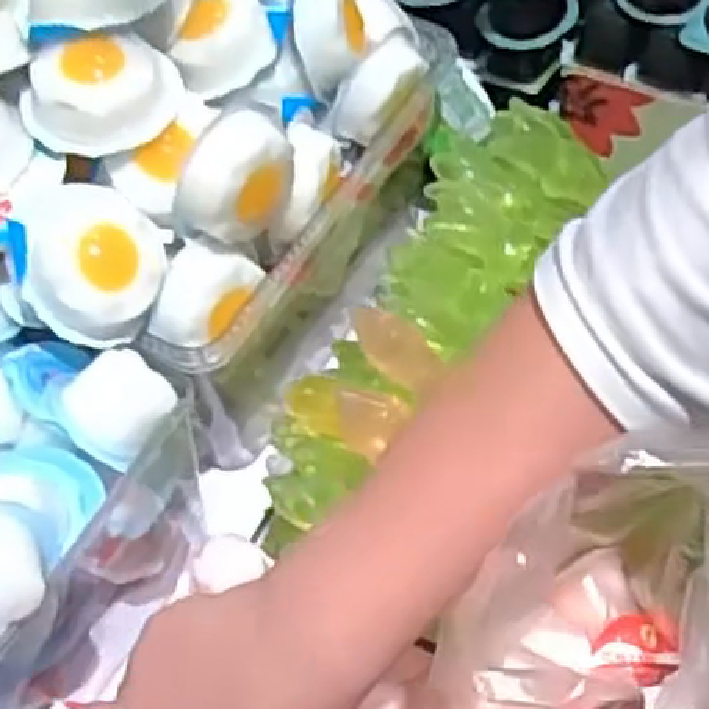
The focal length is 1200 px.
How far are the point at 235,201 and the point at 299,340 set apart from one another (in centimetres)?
18.8

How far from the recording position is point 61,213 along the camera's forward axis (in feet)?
1.877

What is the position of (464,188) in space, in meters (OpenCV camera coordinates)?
(0.063, -0.093, 0.692)

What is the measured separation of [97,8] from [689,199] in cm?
31.2

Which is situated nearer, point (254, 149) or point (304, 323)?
point (254, 149)

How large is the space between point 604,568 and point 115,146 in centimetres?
29.5

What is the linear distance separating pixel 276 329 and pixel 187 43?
0.173 metres

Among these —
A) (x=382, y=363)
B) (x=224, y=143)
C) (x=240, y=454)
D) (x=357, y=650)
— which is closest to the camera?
(x=357, y=650)

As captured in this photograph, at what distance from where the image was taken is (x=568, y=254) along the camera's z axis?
416 millimetres

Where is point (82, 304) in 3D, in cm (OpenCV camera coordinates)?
(-12.1, -2.1, 55.0)

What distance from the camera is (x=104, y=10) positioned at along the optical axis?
0.576 m

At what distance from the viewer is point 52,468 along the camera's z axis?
54.7 centimetres

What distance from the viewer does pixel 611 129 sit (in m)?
0.726

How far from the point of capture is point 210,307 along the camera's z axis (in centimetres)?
58.6

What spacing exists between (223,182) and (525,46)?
26.5cm

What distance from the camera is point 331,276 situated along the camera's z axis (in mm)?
691

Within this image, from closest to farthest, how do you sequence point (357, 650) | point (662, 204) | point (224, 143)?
point (662, 204) → point (357, 650) → point (224, 143)

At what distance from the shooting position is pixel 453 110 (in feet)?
2.403

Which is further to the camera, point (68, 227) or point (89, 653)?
point (89, 653)

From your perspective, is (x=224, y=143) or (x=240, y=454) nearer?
(x=224, y=143)

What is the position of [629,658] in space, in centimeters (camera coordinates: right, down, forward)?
(12.3, 13.6, 52.1)

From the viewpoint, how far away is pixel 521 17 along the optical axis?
0.732m

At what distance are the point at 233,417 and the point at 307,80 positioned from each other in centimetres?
19.0
